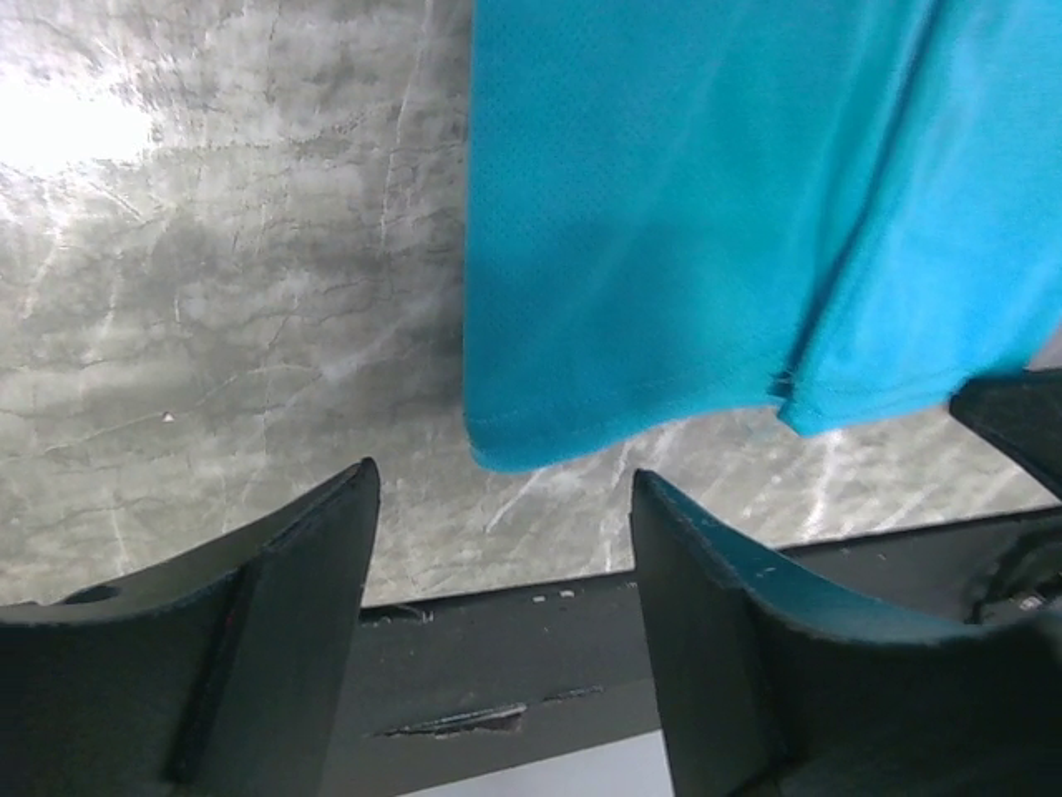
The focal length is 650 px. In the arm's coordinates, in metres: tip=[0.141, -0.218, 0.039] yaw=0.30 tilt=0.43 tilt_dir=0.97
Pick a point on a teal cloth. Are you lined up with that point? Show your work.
Teal cloth: at (790, 206)
Where the gripper would land: (475, 420)
Error right in the picture ≈ 0.082 m
Error up in the picture ≈ 0.048 m
Picture right, in the arm's axes = (cos(yaw), sin(yaw)) = (cos(0.30), sin(0.30)) = (0.955, 0.296)
Picture up, in the arm's axes = (-sin(yaw), cos(yaw)) = (-0.296, 0.955)
Move = error right · picture right + error up · picture up = 0.082 · (0.955, 0.296) + 0.048 · (-0.296, 0.955) = (0.064, 0.070) m
New position = tip + move = (0.141, -0.218) + (0.064, 0.070) = (0.205, -0.148) m
Distance to move = √(0.064² + 0.070²) = 0.095 m
Lined up (within 0.02 m)? 0.095 ≥ 0.02, so no
